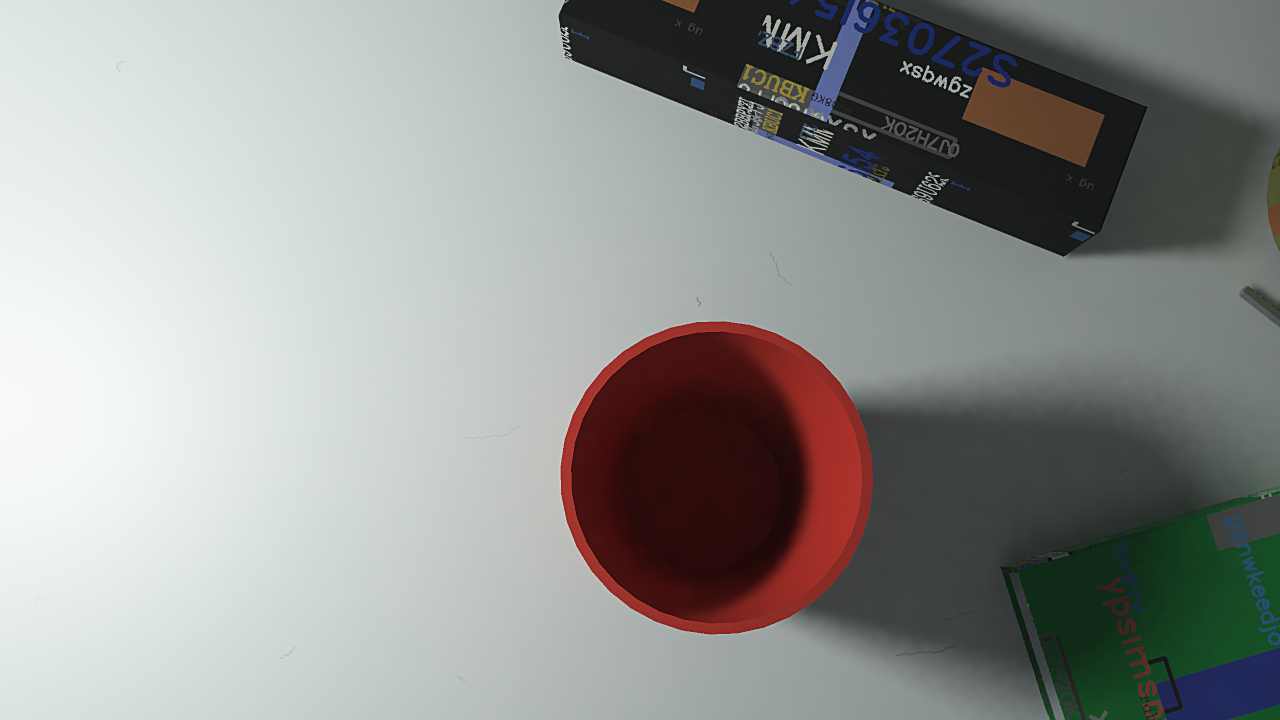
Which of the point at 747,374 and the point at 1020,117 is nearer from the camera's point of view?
the point at 747,374

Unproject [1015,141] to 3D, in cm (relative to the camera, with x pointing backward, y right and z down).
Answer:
(-44.9, 12.5, -7.3)

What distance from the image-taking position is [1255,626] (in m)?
0.447

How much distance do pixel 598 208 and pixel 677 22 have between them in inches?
2.89

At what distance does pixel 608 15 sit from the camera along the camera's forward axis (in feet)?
1.494

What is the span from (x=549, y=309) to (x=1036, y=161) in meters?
0.175

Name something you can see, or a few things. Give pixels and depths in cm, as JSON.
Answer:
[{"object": "box", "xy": [880, 102], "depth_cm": 45.1}]

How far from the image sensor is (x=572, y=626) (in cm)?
46.8

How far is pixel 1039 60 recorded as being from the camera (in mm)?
496

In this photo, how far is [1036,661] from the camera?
465mm

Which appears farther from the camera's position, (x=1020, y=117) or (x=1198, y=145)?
(x=1198, y=145)

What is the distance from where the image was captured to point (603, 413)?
40.0 centimetres

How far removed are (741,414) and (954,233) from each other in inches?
4.11

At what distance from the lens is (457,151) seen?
491 millimetres

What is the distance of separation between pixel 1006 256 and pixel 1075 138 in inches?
2.10

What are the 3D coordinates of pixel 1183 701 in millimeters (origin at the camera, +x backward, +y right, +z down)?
(-443, 179, 112)

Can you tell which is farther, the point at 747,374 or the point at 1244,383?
the point at 1244,383

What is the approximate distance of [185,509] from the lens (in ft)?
1.553
